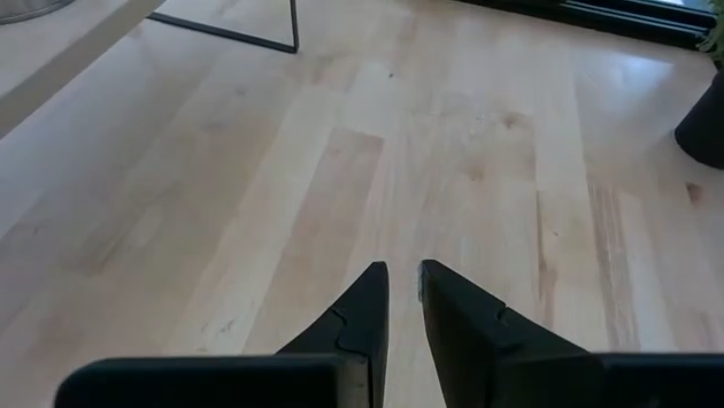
**Tell me how far into the scene the surface at (184,17) sits, measured from the camera. In millimeters, please.**
It's roughly 422 millimeters from the lens.

**closer to camera: the surface at (528,128) or the surface at (385,297)?**
The closer one is the surface at (385,297).

**What is the distance between the camera and the surface at (600,109)? In millimeters, please.**
About 390 millimeters.

